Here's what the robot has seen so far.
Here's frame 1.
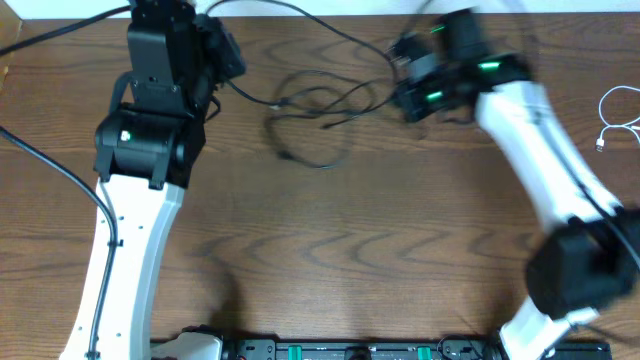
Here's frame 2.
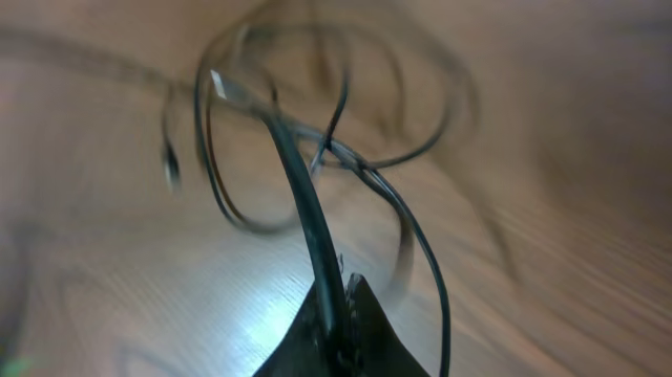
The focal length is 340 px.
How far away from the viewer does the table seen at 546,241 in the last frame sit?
About 0.240 metres
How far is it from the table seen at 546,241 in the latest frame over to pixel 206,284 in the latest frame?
About 0.283 metres
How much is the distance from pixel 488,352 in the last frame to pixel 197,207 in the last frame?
About 0.273 metres
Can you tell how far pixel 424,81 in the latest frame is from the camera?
About 0.279 metres
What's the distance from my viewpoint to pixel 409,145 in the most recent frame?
About 0.276 metres
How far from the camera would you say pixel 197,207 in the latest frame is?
About 0.326 metres
